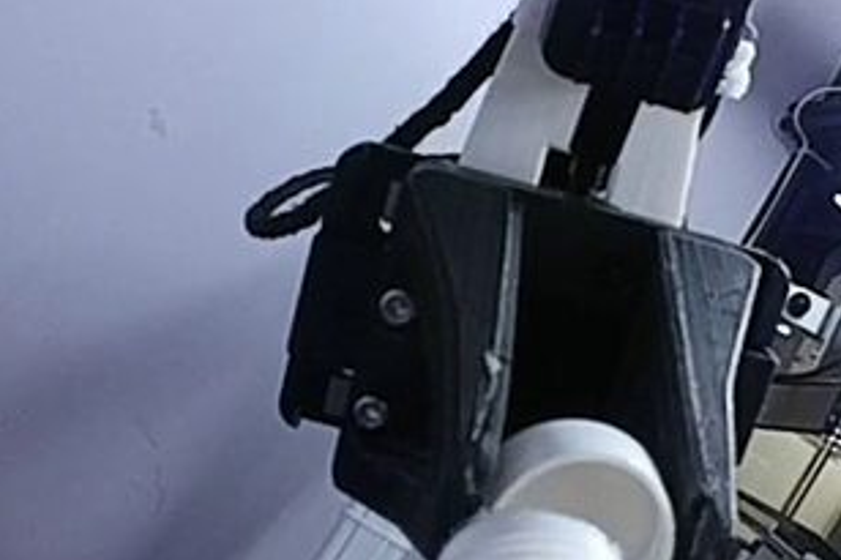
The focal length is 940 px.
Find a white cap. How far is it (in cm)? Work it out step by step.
Location: (591, 473)
Opposite edges: (510, 440), (672, 540)
Apparent span = √((672 − 510)² + (540 − 440)²) = 190 px
True span ≈ 2.6 cm
Distance = focal length × true span ÷ apparent span = 940 × 2.6 ÷ 190 = 12.9 cm
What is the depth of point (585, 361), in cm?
19.1
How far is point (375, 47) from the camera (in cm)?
75.7
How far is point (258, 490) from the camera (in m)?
0.763
